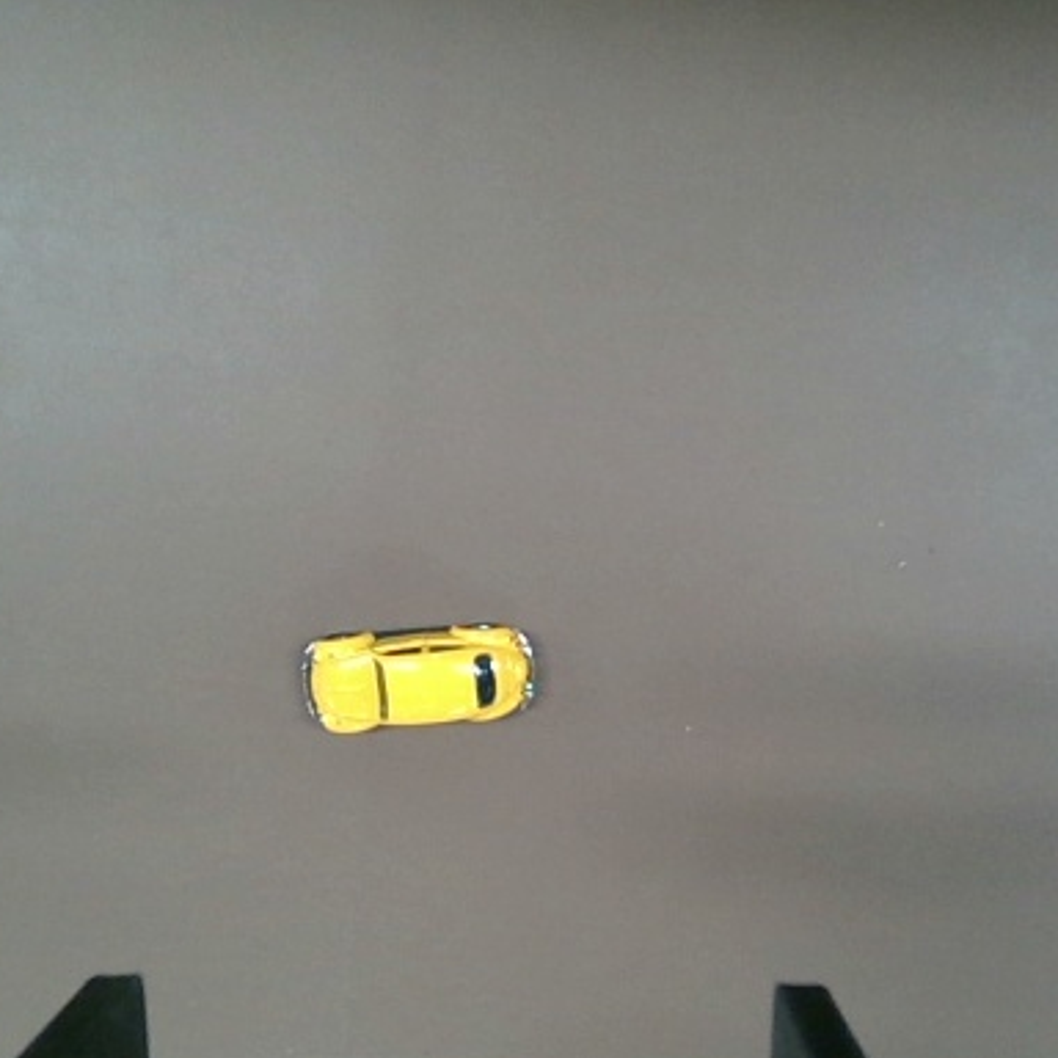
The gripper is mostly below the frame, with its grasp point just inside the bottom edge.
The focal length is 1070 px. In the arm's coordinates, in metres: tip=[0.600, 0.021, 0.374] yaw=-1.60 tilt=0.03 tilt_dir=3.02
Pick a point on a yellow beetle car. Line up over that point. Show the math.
Yellow beetle car: pixel (467, 670)
Going straight down, the gripper lands at: (511, 633)
Gap right in the image ~ -0.021 m
Gap up in the image ~ -0.014 m
Image right, in the arm's axes = (cos(yaw), sin(yaw)) = (cos(-1.60), sin(-1.60)) = (-0.029, -1.000)
Image up, in the arm's axes = (-sin(yaw), cos(yaw)) = (1.000, -0.029)
Move = gap right * image right + gap up * image up = -0.021 * (-0.029, -1.000) + (-0.014) * (1.000, -0.029) = (-0.013, 0.021) m
Target = tip + move = (0.600, 0.021) + (-0.013, 0.021) = (0.587, 0.042) m
Distance to move = sqrt((-0.013)**2 + 0.021**2) = 0.025 m
Lined up already (within 0.02 m)? 0.025 >= 0.02, so no
